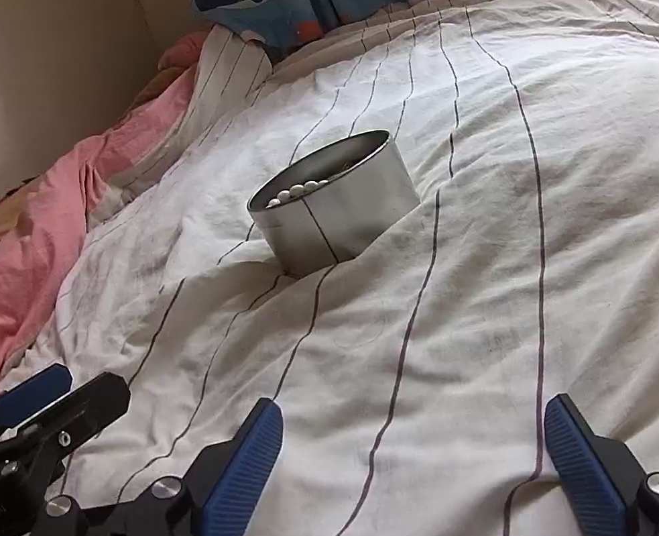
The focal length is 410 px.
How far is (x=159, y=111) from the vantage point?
67.7 cm

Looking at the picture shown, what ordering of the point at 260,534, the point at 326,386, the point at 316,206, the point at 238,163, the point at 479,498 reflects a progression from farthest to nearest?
the point at 238,163
the point at 316,206
the point at 326,386
the point at 260,534
the point at 479,498

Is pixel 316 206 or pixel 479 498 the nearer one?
pixel 479 498

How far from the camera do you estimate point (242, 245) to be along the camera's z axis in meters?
0.302

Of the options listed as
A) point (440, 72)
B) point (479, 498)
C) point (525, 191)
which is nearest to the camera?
point (479, 498)

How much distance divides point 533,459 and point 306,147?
36.5 cm

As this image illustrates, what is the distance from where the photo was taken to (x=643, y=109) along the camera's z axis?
19.2 cm

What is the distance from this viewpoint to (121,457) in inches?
6.76

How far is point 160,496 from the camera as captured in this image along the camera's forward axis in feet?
0.230

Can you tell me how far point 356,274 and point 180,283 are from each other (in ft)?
0.359

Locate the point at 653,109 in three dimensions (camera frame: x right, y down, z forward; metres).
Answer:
(0.200, -0.110, 0.189)

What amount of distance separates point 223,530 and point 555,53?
1.670ft

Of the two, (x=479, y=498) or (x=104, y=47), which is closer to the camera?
(x=479, y=498)

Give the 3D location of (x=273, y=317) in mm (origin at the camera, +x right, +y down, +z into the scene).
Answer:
(-28, 24, 206)

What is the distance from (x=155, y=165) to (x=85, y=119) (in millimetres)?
522

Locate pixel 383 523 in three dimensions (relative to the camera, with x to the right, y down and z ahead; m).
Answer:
(0.012, 0.069, 0.096)

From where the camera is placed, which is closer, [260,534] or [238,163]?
[260,534]

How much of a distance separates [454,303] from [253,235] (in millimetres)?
189

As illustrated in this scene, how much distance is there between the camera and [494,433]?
0.110m

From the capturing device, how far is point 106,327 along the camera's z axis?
29.9 centimetres

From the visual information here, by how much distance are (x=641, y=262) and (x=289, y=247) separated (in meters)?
0.179

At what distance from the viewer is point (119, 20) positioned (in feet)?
3.393

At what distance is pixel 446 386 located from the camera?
14.1 cm
